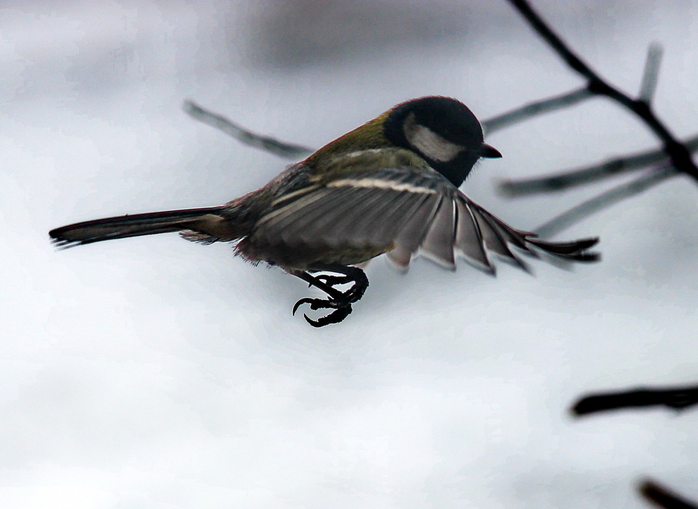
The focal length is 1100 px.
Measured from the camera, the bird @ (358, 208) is 30 cm away.
